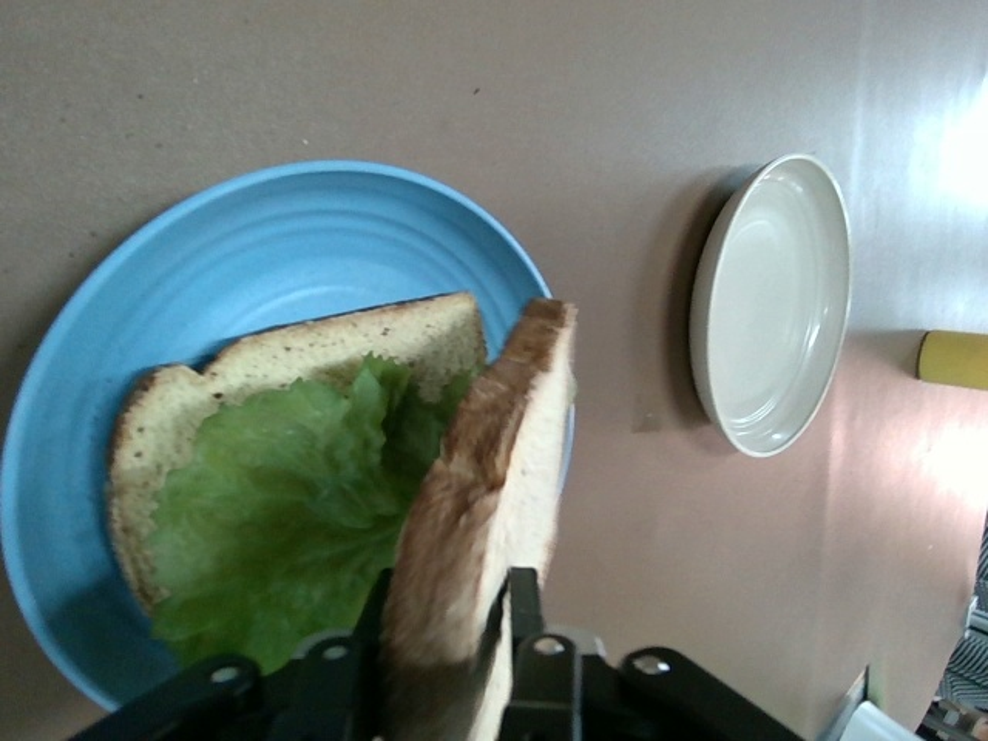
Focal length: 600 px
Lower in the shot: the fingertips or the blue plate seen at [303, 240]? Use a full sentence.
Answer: In the shot, the fingertips appear lower than the blue plate seen at [303, 240].
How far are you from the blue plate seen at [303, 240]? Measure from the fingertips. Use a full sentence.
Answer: Distance from the claw tips to the blue plate is estimated at 12.6 centimetres.
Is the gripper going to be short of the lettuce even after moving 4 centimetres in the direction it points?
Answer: No
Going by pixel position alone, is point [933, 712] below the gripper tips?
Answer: Yes.
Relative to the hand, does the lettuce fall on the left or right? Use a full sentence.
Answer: The lettuce lies to the gripper's left.
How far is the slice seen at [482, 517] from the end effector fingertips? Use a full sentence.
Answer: The distance from the fingertips to the slice seen at [482, 517] is 4.5 centimetres.
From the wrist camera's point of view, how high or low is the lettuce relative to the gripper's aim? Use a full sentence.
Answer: The vertical component of the lettuce's offset from the gripper axis, in the wrist image, is 1.8 centimetres up.
